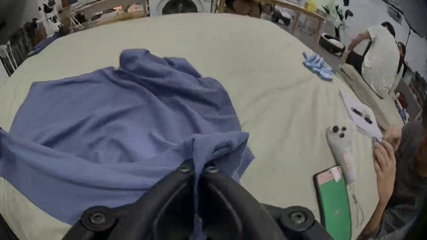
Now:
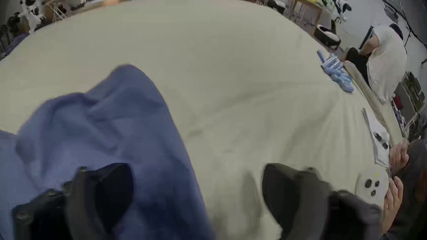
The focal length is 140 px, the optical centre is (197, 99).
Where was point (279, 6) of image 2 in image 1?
[285, 17]
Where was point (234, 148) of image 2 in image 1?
[228, 93]
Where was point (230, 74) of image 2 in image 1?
[228, 64]
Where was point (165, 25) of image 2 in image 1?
[186, 37]
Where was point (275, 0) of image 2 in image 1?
[281, 12]
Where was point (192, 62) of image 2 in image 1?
[206, 58]
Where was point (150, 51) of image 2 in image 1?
[180, 52]
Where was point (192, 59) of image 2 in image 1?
[206, 57]
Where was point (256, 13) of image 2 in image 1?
[254, 26]
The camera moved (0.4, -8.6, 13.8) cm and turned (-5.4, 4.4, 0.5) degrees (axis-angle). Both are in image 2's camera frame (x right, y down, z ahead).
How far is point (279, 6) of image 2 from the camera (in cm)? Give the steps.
Same point in image 1: (285, 17)
Lens distortion: too large to triangulate
Depth ≈ 273.9 cm
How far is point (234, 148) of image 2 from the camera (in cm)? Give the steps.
Same point in image 1: (228, 93)
Lens distortion: small
Without the rotation = (228, 93) rotated by (5.4, -4.4, -0.5) degrees = (217, 80)
Parallax in y = 80 − 148 = -68 px
Pixels from centre = 80 − 99 = -19 px
Depth = (focal length × move down − pixels from centre × move ahead) ÷ parallax = (140 × (-8.6) − (-19) × 13.8) ÷ (-68) = (-1204 − (-262.2)) ÷ (-68) = -941.8 ÷ (-68) = 13.8 cm
